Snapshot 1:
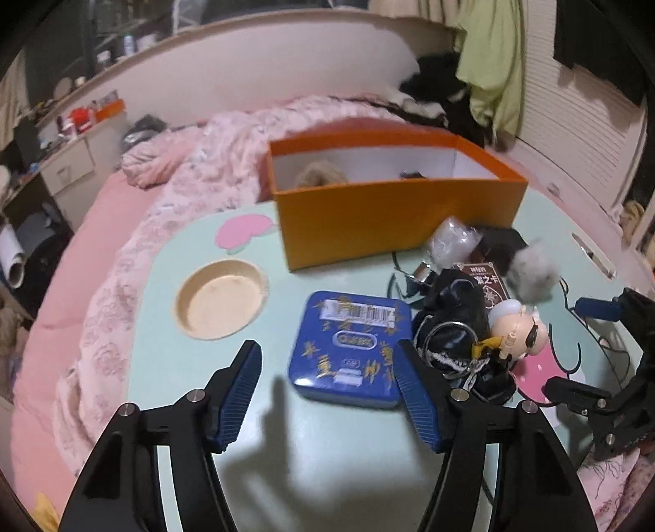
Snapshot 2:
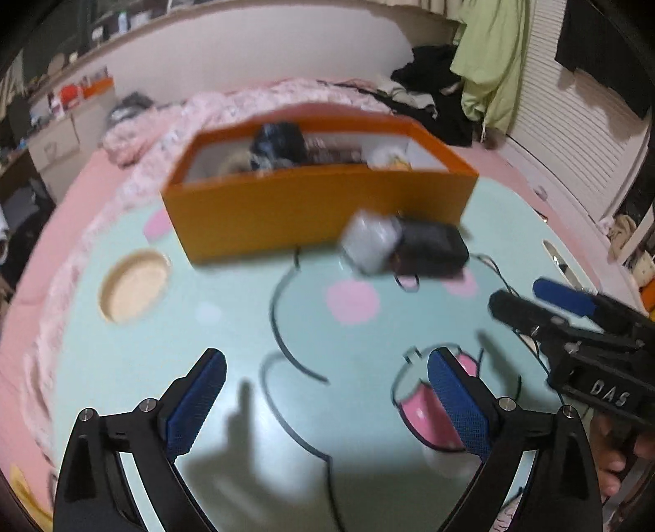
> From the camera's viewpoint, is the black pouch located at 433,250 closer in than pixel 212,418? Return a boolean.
False
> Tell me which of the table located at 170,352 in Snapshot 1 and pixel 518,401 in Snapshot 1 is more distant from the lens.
The table located at 170,352 in Snapshot 1.
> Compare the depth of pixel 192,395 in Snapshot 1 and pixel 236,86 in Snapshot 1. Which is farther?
Pixel 236,86 in Snapshot 1.
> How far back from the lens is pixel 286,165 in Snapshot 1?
About 25.1 cm.
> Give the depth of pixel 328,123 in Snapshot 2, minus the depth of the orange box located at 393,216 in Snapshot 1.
6.1 cm.
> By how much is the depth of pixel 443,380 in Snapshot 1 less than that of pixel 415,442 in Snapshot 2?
3.4 cm.
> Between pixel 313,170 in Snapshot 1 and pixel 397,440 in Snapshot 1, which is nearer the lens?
Pixel 397,440 in Snapshot 1.
